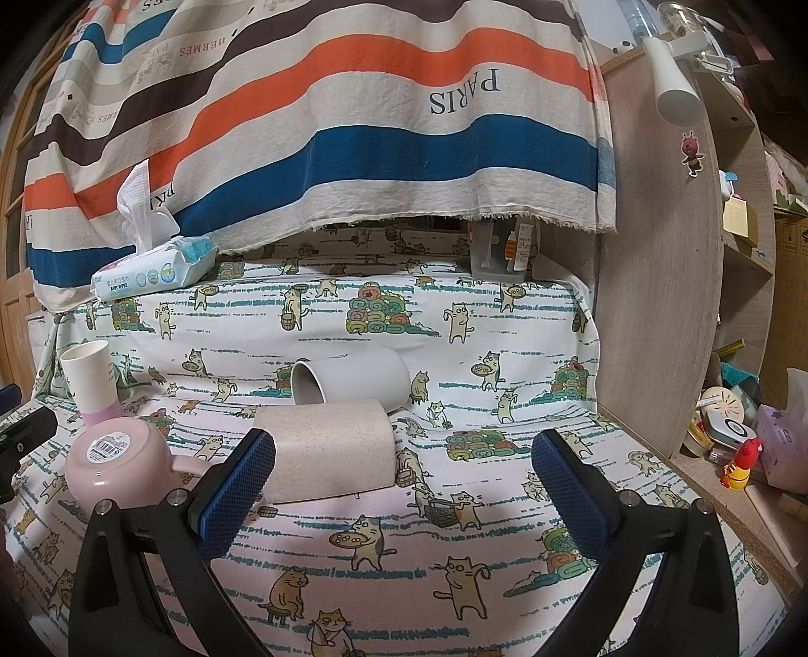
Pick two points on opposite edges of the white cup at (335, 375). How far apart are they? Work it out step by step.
Real size ~ 12.9 cm
Opposite edges: (291, 371), (409, 382)
Size in the image = sqrt((409 - 291)**2 + (382 - 371)**2) = 119 px
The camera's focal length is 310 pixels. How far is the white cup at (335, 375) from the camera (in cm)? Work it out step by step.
Distance = focal length * real size / size in the image = 310 * 12.9 / 119 = 33.6 cm
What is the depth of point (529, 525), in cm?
19.4
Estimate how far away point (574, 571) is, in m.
0.143
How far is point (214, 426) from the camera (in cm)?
30.5
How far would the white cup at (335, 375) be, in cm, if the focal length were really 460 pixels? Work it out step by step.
Distance = focal length * real size / size in the image = 460 * 12.9 / 119 = 49.9 cm
